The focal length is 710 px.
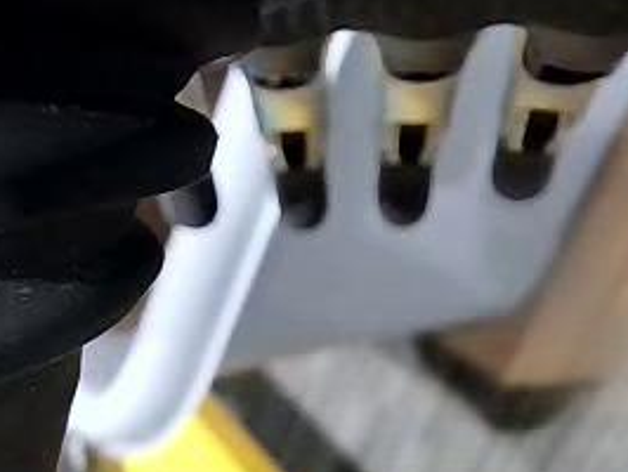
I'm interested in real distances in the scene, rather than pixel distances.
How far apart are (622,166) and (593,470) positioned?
0.938ft

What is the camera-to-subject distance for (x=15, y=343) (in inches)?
2.10

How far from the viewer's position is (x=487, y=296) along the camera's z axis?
16.88 inches

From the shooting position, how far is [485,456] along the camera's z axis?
0.674 m

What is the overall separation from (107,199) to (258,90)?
0.082 m

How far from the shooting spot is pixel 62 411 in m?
0.064

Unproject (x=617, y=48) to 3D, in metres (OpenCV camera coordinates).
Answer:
(0.048, -0.030, 0.119)

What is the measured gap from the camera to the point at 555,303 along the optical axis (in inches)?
19.26

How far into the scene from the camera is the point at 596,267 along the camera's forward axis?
50.0 cm

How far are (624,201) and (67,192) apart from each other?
19.22 inches

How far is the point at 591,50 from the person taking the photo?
0.119 m

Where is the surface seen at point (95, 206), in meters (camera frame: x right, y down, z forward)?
(-0.017, -0.002, 0.057)

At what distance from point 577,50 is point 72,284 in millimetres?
93

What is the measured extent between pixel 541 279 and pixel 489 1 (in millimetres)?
388

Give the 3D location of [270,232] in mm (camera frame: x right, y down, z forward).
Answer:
(-15, -1, 242)

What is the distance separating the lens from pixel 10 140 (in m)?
0.049

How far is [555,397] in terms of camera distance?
0.632 meters
